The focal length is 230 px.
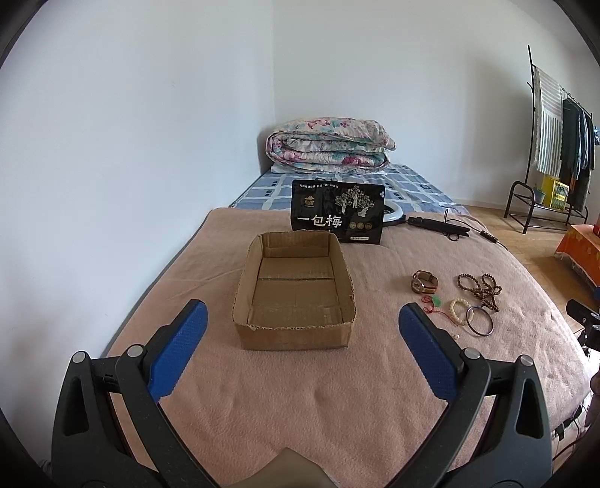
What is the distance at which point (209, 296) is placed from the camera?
409 millimetres

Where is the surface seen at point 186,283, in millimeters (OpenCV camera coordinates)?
(-240, 98, 438)

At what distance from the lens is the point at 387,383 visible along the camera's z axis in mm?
251

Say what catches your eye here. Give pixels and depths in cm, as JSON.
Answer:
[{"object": "empty cardboard box", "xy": [294, 297], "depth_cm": 40.7}, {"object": "black snack bag", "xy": [338, 216], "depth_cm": 57.1}]

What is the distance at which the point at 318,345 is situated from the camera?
0.30 m

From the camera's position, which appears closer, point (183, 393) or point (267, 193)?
point (183, 393)

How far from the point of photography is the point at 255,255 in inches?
18.41

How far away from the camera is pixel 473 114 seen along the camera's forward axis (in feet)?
4.45

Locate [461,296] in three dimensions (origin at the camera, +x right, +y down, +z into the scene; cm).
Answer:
(32.4, 12.1, 37.5)

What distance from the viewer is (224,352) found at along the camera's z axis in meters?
0.30

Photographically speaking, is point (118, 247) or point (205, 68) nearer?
point (118, 247)

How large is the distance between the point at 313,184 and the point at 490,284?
50.3 centimetres

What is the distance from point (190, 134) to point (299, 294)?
534mm

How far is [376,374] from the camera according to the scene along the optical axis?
0.27 m

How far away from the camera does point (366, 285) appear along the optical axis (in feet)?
1.42

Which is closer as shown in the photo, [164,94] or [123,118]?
[123,118]

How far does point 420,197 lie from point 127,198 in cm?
107.9

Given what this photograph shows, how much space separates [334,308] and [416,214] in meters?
0.53
